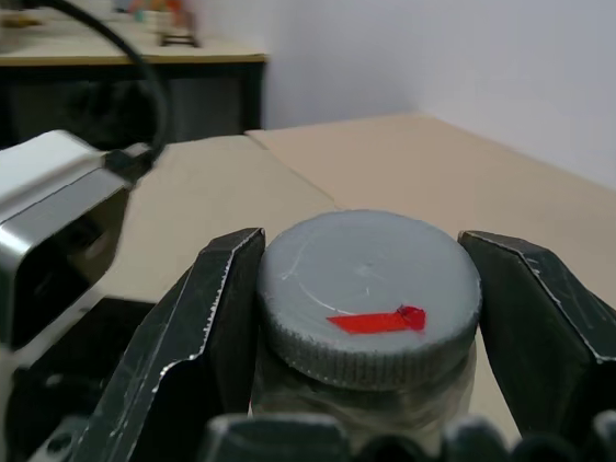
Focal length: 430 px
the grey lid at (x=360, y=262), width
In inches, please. 1.6in
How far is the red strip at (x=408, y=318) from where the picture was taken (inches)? 3.0in
